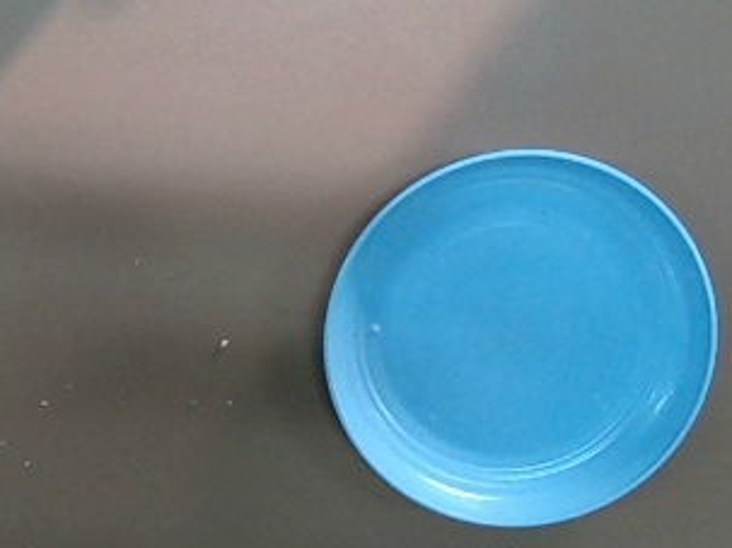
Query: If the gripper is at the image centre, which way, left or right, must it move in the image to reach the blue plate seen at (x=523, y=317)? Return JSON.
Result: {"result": "right"}
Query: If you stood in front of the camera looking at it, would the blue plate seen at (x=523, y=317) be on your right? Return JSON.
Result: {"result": "no"}
